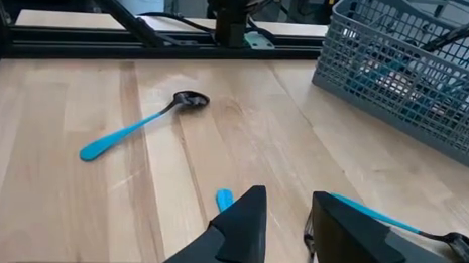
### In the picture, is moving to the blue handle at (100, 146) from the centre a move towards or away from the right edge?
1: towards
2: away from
2: away from

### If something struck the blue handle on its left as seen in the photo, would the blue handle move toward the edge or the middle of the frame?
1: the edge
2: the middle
2: the middle

